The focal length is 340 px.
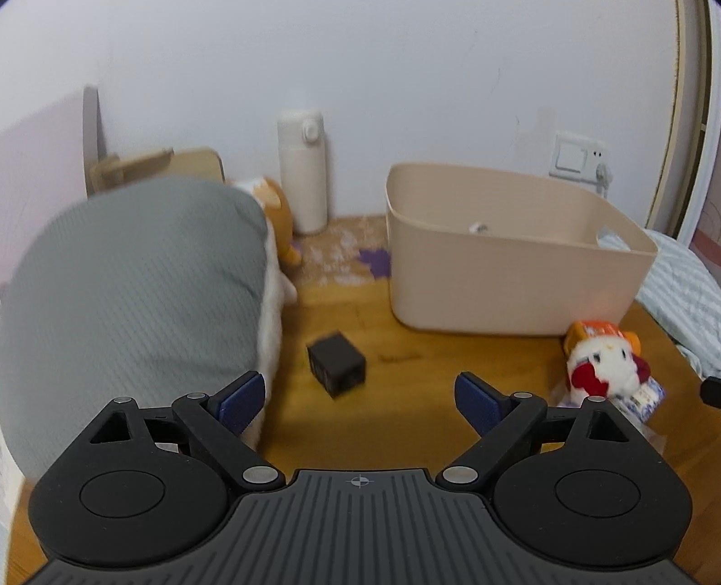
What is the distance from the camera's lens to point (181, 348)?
179 mm

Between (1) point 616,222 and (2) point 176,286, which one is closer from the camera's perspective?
(2) point 176,286

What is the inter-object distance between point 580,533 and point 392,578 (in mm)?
33

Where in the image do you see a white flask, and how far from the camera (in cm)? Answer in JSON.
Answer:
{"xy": [302, 173], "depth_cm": 44.2}

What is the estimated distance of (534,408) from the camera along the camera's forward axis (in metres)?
0.086

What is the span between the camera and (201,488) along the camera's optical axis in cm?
5.3

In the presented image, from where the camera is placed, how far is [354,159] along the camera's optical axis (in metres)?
0.503

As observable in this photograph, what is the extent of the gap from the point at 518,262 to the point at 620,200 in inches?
24.37

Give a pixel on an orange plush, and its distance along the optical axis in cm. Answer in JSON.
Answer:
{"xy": [279, 215], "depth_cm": 37.3}

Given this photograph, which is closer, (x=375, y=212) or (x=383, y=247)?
(x=383, y=247)

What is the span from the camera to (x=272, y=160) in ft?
1.583

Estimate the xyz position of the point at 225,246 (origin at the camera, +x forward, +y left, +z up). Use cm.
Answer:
(22.3, 9.5, 3.2)

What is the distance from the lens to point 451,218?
0.442 meters

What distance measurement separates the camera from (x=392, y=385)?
0.278m

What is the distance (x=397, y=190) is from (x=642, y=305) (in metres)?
0.422

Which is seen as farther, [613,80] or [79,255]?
[613,80]

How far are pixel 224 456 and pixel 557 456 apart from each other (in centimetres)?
7.5

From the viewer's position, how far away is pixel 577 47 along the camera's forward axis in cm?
39.5

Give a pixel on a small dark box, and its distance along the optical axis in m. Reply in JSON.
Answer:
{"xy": [336, 363], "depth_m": 0.258}

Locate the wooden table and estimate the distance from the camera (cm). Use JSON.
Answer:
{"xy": [407, 393], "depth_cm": 27.1}

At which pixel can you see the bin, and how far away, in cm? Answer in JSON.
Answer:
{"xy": [511, 289], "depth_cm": 27.4}

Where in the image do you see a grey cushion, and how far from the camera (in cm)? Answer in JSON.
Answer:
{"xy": [130, 297], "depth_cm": 18.2}

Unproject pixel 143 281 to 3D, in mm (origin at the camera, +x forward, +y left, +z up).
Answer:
(188, 141, 8)
